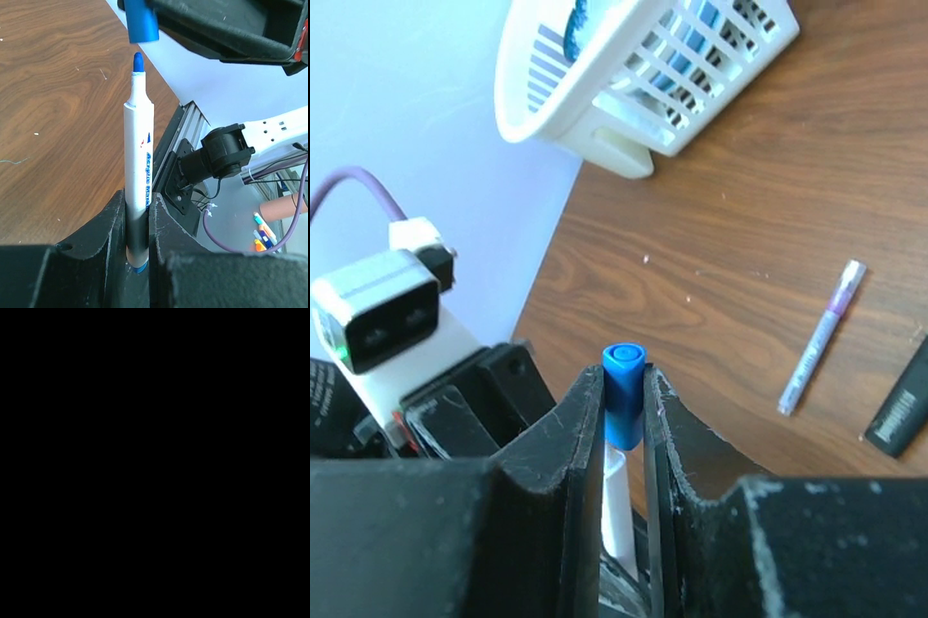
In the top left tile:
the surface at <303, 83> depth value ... 0.64m
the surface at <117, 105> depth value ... 0.47m
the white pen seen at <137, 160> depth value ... 0.11m
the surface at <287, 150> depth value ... 0.72m
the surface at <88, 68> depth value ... 0.45m
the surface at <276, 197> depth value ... 1.04m
